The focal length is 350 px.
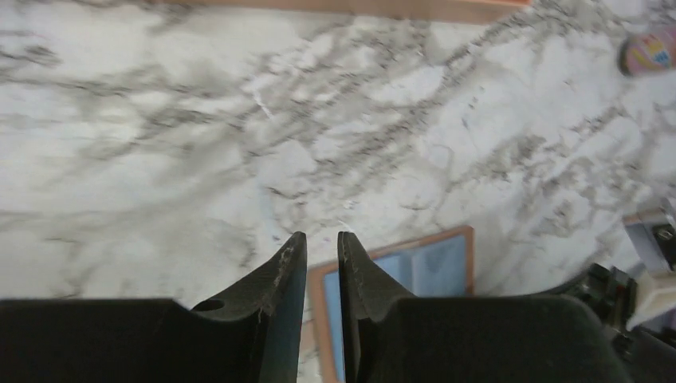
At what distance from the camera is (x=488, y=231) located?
33.5cm

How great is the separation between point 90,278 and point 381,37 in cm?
25.6

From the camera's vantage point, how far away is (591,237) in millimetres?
406

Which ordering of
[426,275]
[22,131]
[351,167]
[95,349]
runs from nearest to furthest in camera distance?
[95,349], [22,131], [351,167], [426,275]

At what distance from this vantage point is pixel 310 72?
24.5 cm

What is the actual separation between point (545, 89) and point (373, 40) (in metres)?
0.200

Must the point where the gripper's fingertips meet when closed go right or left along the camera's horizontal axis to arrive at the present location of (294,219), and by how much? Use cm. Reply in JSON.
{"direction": "left", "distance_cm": 2.7}

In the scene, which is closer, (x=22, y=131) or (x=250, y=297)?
(x=250, y=297)

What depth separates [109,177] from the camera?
20.3cm

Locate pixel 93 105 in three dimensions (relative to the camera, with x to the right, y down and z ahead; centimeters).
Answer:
(-14.2, -5.2, 19.6)

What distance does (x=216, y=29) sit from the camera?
21.7 cm

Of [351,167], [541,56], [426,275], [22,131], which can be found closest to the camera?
[22,131]

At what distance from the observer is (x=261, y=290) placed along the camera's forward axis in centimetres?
8.2

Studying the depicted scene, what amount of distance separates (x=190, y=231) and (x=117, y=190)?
0.049m

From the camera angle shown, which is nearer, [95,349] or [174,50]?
[95,349]

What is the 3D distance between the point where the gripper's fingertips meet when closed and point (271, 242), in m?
0.109

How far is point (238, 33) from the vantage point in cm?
22.3

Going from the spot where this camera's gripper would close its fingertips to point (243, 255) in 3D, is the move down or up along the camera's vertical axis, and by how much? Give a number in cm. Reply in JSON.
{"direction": "down", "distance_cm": 2.3}

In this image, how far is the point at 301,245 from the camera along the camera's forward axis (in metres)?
0.123

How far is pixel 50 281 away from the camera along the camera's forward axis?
7.76 inches

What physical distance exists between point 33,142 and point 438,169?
0.910 feet

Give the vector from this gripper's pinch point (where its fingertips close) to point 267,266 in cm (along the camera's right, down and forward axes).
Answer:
(-1.4, 0.2, -4.8)

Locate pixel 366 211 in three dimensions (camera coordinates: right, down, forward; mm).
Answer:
(20, 12, 277)

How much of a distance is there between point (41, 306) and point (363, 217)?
0.247 meters

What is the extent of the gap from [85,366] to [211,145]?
8.25 inches

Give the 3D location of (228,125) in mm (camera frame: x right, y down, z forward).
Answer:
(-74, -46, 227)

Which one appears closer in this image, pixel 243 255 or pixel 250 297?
pixel 250 297
